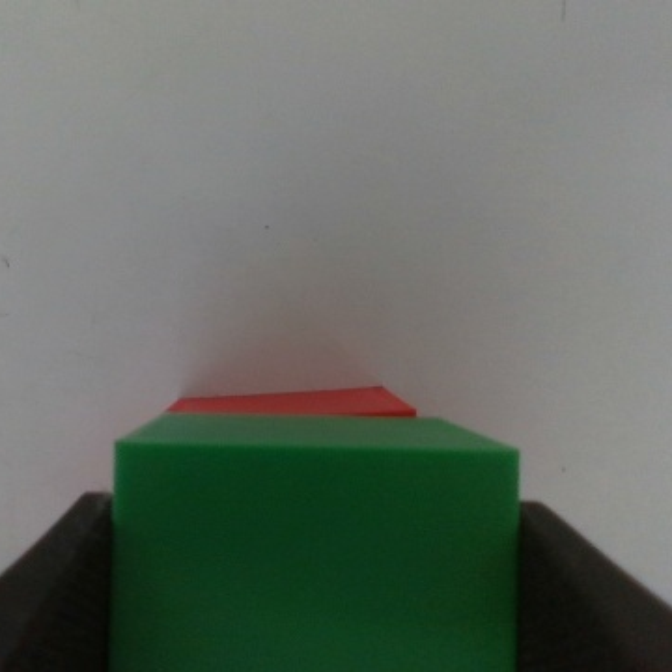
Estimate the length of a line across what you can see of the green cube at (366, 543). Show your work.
True size ≈ 5.0 cm
Endpoints: (114, 543), (516, 543)
Size in the image = 516 - 114 = 402 px
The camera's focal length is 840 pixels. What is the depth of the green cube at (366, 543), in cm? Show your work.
Depth = focal length · true size / size in the image = 840 · 5.0 / 402 = 10.4 cm
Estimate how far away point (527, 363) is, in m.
0.201
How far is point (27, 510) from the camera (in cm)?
20.2
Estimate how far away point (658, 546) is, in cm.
20.1
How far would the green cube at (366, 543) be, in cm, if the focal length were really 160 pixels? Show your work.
Depth = focal length · true size / size in the image = 160 · 5.0 / 402 = 2.0 cm
